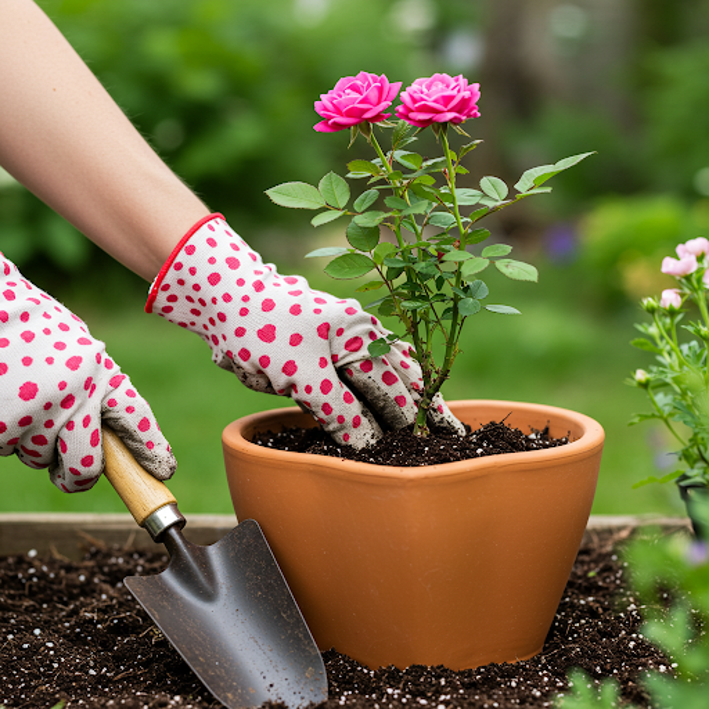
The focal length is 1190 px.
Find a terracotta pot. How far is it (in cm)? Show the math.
Location: (423, 539)
Endpoints: (237, 514), (578, 544)
Apparent size = sqrt((578 - 237)^2 + (544 - 514)^2) = 342 px
Real size ≈ 21.5 cm
Distance from the camera = focal length * real size / apparent size = 1190 * 21.5 / 342 = 74.8 cm
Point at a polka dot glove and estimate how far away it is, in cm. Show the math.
Location: (290, 337)
Endpoints: (171, 259), (461, 431)
Apparent size = sqrt((461 - 171)^2 + (431 - 259)^2) = 337 px
Real size ≈ 22.6 cm
Distance from the camera = focal length * real size / apparent size = 1190 * 22.6 / 337 = 79.8 cm
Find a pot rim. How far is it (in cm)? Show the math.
Location: (424, 471)
Endpoints: (225, 446), (604, 438)
Apparent size = sqrt((604 - 225)^2 + (446 - 438)^2) = 379 px
Real size ≈ 24.2 cm
Distance from the camera = focal length * real size / apparent size = 1190 * 24.2 / 379 = 76.0 cm
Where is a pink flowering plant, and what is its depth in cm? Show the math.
Location: (414, 213)
Endpoints: (381, 75), (425, 432)
Apparent size = sqrt((425 - 381)^2 + (432 - 75)^2) = 360 px
Real size ≈ 22.8 cm
Distance from the camera = focal length * real size / apparent size = 1190 * 22.8 / 360 = 75.4 cm
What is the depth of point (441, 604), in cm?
74.0
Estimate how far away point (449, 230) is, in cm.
75.6
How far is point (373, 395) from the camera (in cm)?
81.1
